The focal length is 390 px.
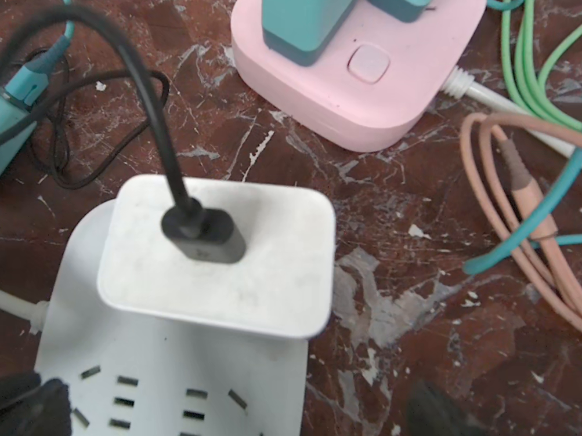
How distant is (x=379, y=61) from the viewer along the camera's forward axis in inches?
6.68

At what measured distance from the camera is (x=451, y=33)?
0.577ft

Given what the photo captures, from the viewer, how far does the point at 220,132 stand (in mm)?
192

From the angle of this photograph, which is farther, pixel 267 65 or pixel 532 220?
pixel 267 65

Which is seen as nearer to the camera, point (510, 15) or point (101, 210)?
point (101, 210)

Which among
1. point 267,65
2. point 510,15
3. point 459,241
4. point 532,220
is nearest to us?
point 532,220

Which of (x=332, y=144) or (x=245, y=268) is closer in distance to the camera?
(x=245, y=268)

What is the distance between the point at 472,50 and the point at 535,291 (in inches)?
4.38

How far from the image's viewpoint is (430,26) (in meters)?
0.176

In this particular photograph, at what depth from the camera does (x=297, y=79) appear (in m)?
0.167

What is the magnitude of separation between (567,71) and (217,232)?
0.212 metres

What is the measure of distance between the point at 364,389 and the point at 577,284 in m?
0.094

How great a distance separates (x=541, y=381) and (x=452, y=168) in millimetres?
87

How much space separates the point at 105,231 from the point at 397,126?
125 millimetres

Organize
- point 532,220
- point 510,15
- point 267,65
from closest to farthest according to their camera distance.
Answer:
point 532,220 < point 267,65 < point 510,15

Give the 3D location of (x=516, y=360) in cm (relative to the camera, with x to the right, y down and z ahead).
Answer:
(8.9, 5.3, 18.1)

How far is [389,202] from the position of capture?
0.191 m

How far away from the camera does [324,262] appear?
0.298 ft

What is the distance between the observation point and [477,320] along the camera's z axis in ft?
0.600

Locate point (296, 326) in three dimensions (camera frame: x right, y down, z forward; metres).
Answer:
(0.000, 0.021, 0.088)

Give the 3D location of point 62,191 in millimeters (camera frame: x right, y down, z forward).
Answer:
(-114, -12, 182)

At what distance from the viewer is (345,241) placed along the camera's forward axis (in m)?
0.186

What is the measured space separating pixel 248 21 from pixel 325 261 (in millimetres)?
126
